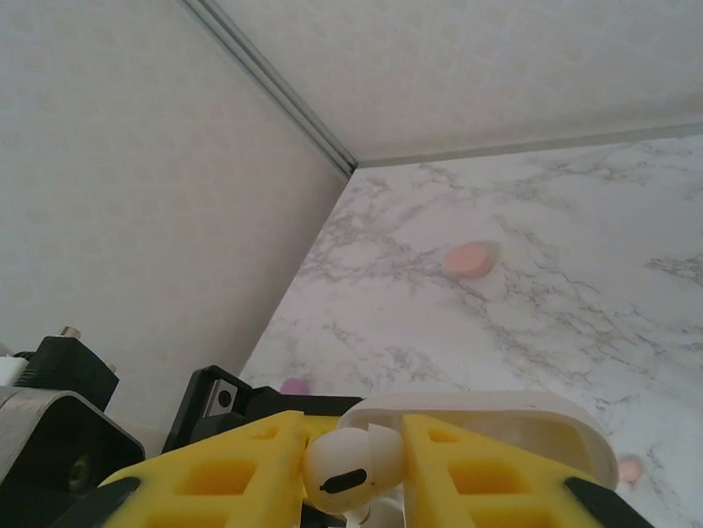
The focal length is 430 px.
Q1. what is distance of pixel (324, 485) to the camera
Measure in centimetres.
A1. about 8.3 cm

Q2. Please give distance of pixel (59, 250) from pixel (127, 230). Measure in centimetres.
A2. about 9.5 cm

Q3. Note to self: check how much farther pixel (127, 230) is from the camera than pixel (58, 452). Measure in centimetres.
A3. about 57.9 cm

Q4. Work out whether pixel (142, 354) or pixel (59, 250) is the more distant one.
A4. pixel (142, 354)

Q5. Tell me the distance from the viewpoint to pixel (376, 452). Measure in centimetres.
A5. about 8.5 cm

